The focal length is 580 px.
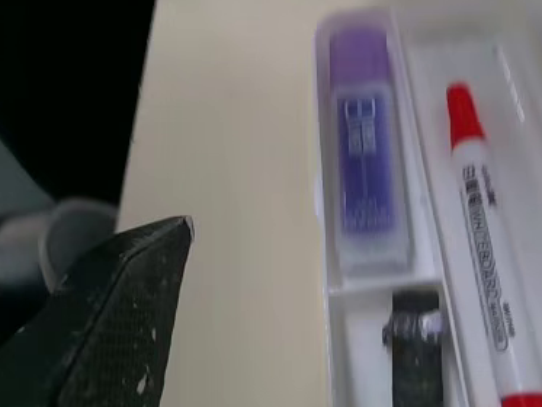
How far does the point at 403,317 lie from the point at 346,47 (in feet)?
0.403

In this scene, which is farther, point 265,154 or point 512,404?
point 265,154

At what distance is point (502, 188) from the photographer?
0.192 m

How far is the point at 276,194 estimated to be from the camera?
0.713 feet

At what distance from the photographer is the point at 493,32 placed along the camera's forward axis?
232mm

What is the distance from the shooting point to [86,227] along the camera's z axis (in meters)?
0.394

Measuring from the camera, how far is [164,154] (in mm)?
240

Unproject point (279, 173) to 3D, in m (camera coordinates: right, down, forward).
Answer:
(0.004, -0.012, 0.222)

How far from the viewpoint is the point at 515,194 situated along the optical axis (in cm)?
19.0

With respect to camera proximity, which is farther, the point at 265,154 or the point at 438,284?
the point at 265,154

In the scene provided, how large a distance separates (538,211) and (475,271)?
0.031 m

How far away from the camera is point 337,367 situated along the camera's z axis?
17.5cm

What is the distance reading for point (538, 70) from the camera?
0.213m

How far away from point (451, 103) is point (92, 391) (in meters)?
0.183

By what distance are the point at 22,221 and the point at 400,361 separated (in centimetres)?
30.1

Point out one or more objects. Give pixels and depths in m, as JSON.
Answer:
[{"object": "stubby purple highlighter", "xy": [362, 143], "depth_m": 0.212}, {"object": "slim white red-capped marker", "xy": [493, 259], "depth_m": 0.177}]

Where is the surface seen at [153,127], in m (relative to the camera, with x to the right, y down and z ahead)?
(-0.049, -0.033, 0.247)
